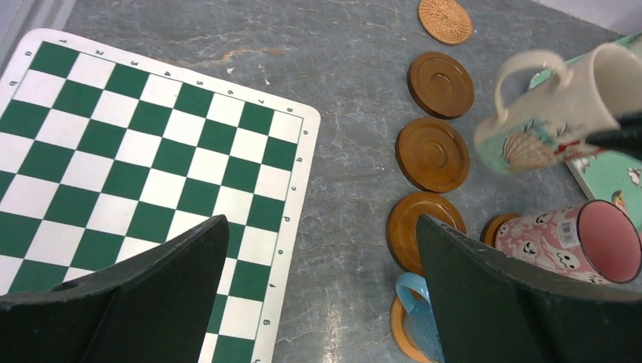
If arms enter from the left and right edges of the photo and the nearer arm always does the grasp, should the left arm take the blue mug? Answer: No.
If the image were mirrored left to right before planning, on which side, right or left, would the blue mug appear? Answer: Left.
